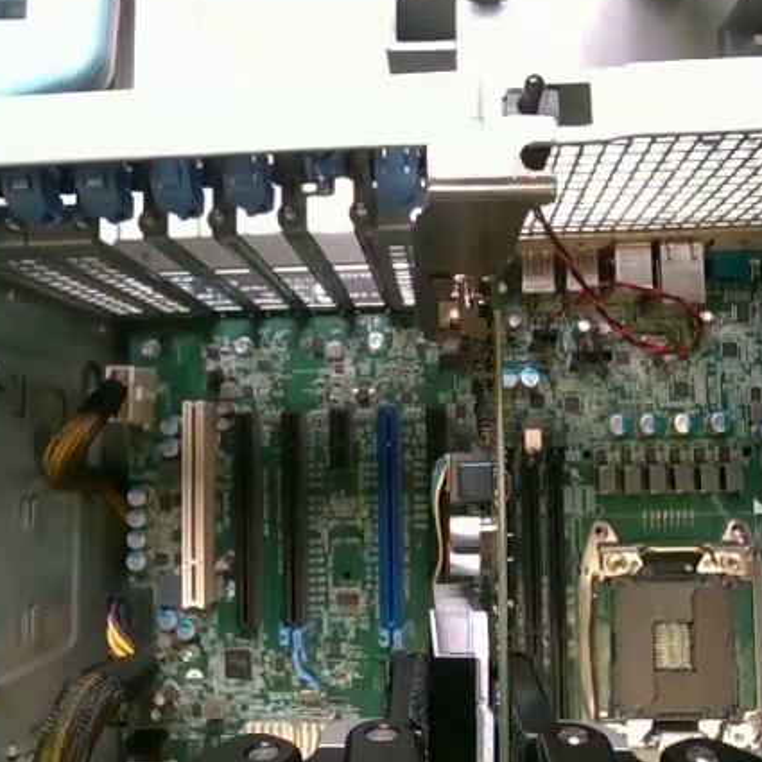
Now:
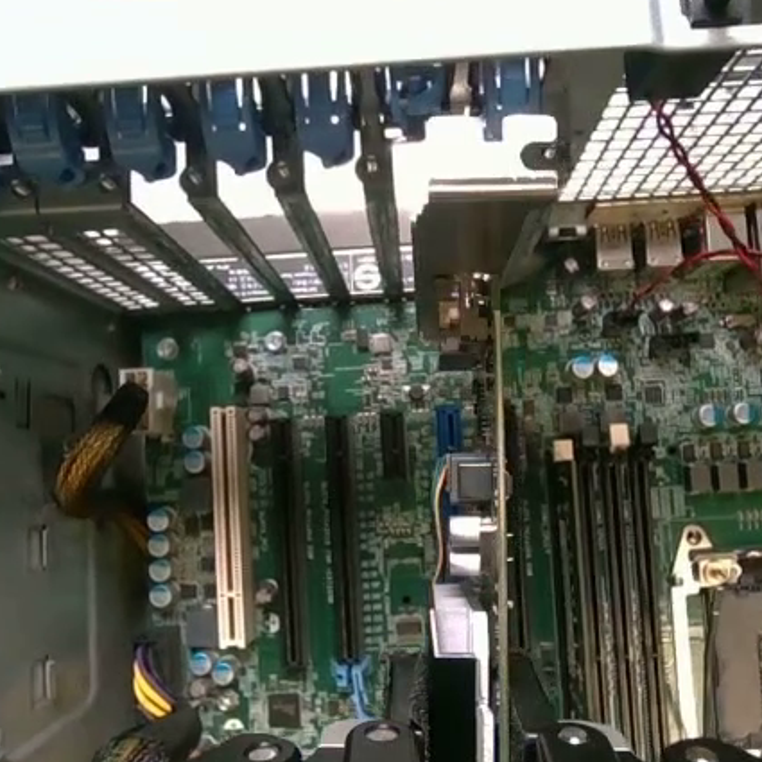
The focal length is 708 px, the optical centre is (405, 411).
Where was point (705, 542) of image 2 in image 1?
[611, 536]
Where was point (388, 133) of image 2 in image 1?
[304, 188]
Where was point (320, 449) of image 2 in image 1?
[277, 440]
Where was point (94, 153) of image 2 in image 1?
[71, 198]
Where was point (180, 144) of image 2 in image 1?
[137, 194]
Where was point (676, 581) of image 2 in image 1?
[583, 570]
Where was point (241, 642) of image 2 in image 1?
[200, 603]
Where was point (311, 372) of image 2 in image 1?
[272, 373]
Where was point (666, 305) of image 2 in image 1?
[583, 326]
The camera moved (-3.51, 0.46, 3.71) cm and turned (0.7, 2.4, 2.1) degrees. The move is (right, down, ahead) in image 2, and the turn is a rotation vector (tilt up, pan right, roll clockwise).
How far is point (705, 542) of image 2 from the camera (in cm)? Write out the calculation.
Match in image 1: (611, 536)
Lens distortion: small
Without the rotation = (611, 536) rotated by (-0.7, -2.4, -2.1) degrees = (584, 536)
Parallax in x = 584 - 705 = -121 px
Pixels from centre = 584 - 405 = 179 px
Depth = (focal length × move right - pixels from centre × move ahead) / parallax = (708 × (-3.51) - 179 × 3.71) / (-121) = (-2485.08 - 664.09) / (-121) = -3149.17 / (-121) = 26.0 cm
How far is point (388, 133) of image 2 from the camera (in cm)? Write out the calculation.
Match in image 1: (304, 188)
Lens distortion: small
Without the rotation = (304, 188) rotated by (-0.7, -2.4, -2.1) degrees = (266, 200)
Parallax in x = 266 - 388 = -122 px
Pixels from centre = 266 - 405 = -139 px
Depth = (focal length × move right - pixels from centre × move ahead) / parallax = (708 × (-3.51) - (-139) × 3.71) / (-122) = (-2485.08 - (-515.69)) / (-122) = -1969.39 / (-122) = 16.1 cm
